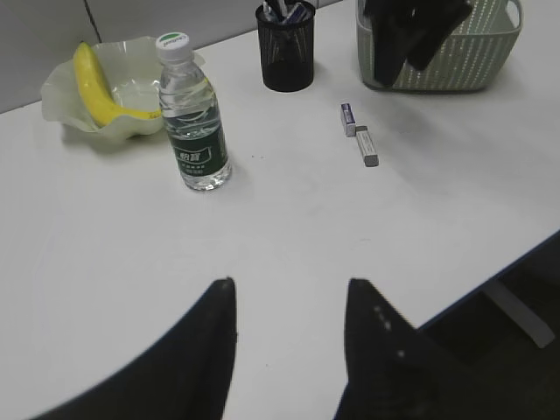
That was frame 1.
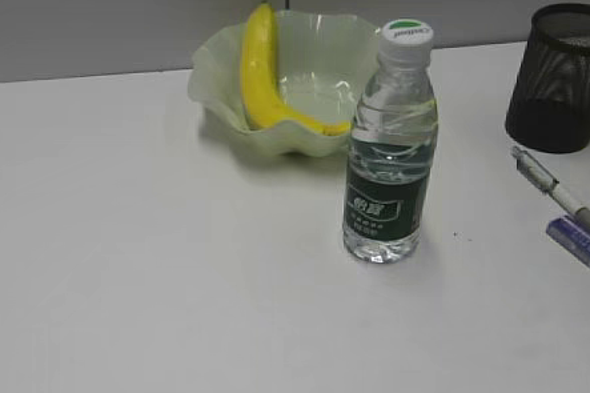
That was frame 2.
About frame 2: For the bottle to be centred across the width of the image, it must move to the left.
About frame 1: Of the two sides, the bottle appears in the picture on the left.
